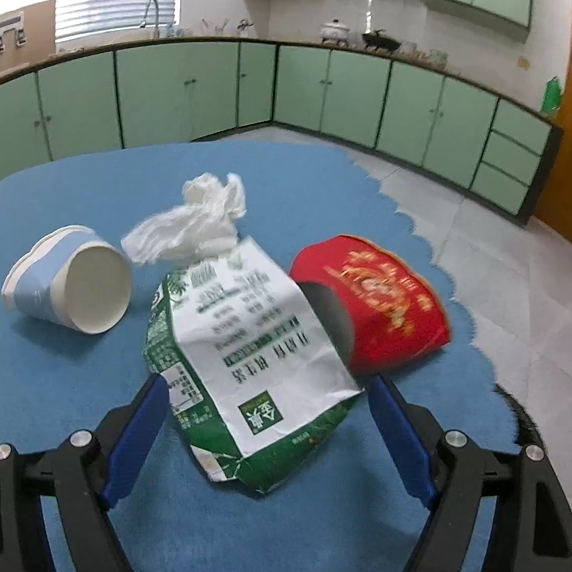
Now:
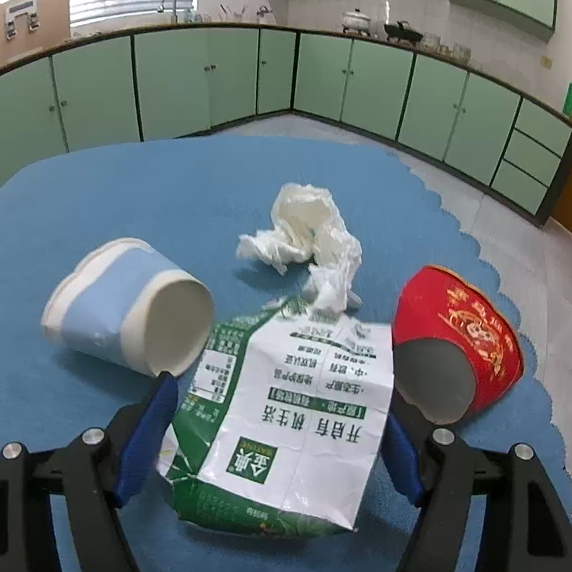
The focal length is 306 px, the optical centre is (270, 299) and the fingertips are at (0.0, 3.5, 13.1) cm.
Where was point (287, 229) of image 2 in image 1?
[193, 206]
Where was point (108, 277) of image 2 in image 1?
[52, 253]
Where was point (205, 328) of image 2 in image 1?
[125, 293]
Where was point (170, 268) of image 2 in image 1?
[93, 240]
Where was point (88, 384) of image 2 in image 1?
[33, 343]
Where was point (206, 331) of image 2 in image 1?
[126, 295]
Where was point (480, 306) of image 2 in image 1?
[390, 267]
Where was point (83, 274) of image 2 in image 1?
[35, 253]
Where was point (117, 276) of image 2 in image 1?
[58, 252]
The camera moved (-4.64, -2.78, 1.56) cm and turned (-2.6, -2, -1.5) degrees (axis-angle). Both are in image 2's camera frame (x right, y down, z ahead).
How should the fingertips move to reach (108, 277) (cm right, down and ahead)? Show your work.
Same point in image 1: (52, 253)
Lens distortion: too large to triangulate
Depth by eye: about 13.7 cm
Right of the camera: about -8.1 cm
Down from the camera: about -1.1 cm
From the fingertips = (right, down, depth) - fingertips = (-8.1, -1.1, 13.7) - (0.0, 3.5, 13.1) = (-8.1, -4.6, 0.6) cm
Between the fingers? no
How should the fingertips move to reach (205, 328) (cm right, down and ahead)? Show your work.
Same point in image 1: (125, 293)
Lens distortion: too large to triangulate
Depth by eye: about 15.5 cm
Right of the camera = (x - centre x) * depth / focal length = (205 - 270) * 15.5 / 306 = -3.3 cm
Down from the camera = (y - centre y) * depth / focal length = (328 - 299) * 15.5 / 306 = 1.5 cm
From the fingertips = (right, down, depth) - fingertips = (-3.3, 1.5, 15.5) - (0.0, 3.5, 13.1) = (-3.3, -2.0, 2.4) cm
Between the fingers? no
